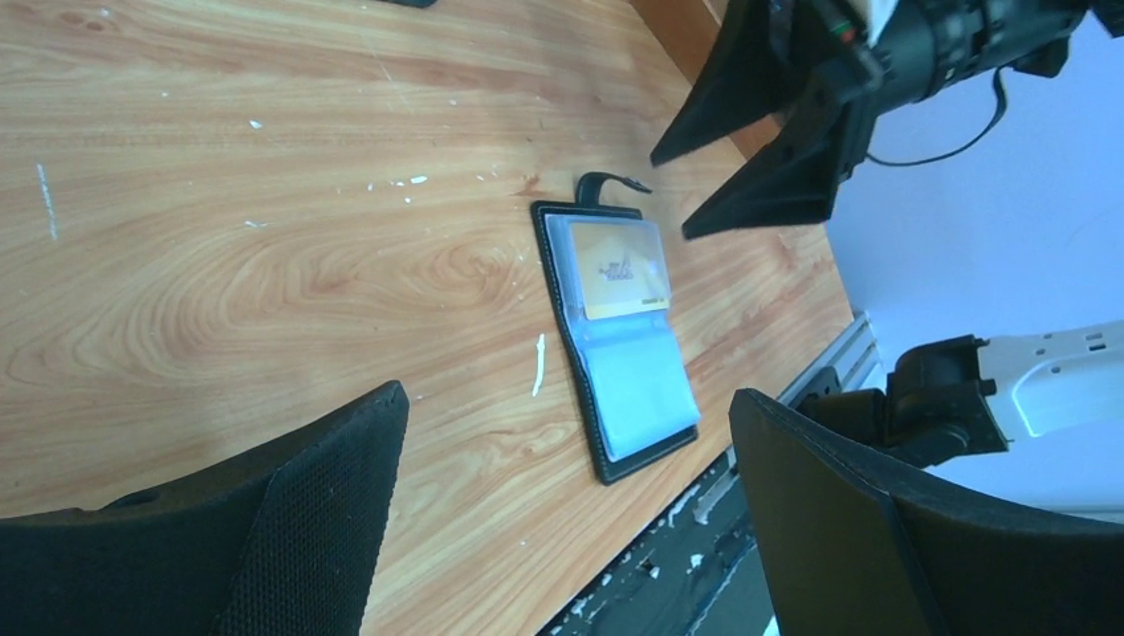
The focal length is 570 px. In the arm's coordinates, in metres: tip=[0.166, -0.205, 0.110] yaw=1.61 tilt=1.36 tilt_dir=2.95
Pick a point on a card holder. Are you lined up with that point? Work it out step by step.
Card holder: at (622, 347)
Where the gripper would land if it went straight down: (371, 442)
Offset right in the picture ≈ 0.138 m
Offset up in the picture ≈ 0.074 m
Picture right, in the arm's axes = (cos(yaw), sin(yaw)) = (cos(1.61), sin(1.61)) = (-0.039, 0.999)
Picture up, in the arm's axes = (-sin(yaw), cos(yaw)) = (-0.999, -0.039)
Move = offset right × picture right + offset up × picture up = 0.138 × (-0.039, 0.999) + 0.074 × (-0.999, -0.039) = (-0.079, 0.135) m
Target = tip + move = (0.166, -0.205) + (-0.079, 0.135) = (0.087, -0.070) m
Distance to move = √((-0.079)² + 0.135²) = 0.156 m
Lined up (within 0.02 m)? 0.156 ≥ 0.02, so no
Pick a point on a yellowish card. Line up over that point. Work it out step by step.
Yellowish card: at (622, 270)
Where the gripper would land if it went straight down: (371, 442)
Offset right in the picture ≈ 0.133 m
Offset up in the picture ≈ 0.119 m
Picture right, in the arm's axes = (cos(yaw), sin(yaw)) = (cos(1.61), sin(1.61)) = (-0.039, 0.999)
Picture up, in the arm's axes = (-sin(yaw), cos(yaw)) = (-0.999, -0.039)
Move = offset right × picture right + offset up × picture up = 0.133 × (-0.039, 0.999) + 0.119 × (-0.999, -0.039) = (-0.124, 0.128) m
Target = tip + move = (0.166, -0.205) + (-0.124, 0.128) = (0.042, -0.077) m
Distance to move = √((-0.124)² + 0.128²) = 0.178 m
Lined up already (within 0.02 m)? 0.178 ≥ 0.02, so no
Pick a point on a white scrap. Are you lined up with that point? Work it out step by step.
White scrap: at (540, 345)
Where the gripper would land if it went straight down: (371, 442)
Offset right in the picture ≈ 0.085 m
Offset up in the picture ≈ 0.063 m
Picture right, in the arm's axes = (cos(yaw), sin(yaw)) = (cos(1.61), sin(1.61)) = (-0.039, 0.999)
Picture up, in the arm's axes = (-sin(yaw), cos(yaw)) = (-0.999, -0.039)
Move = offset right × picture right + offset up × picture up = 0.085 × (-0.039, 0.999) + 0.063 × (-0.999, -0.039) = (-0.066, 0.082) m
Target = tip + move = (0.166, -0.205) + (-0.066, 0.082) = (0.100, -0.123) m
Distance to move = √((-0.066)² + 0.082²) = 0.105 m
Lined up (within 0.02 m)? 0.105 ≥ 0.02, so no
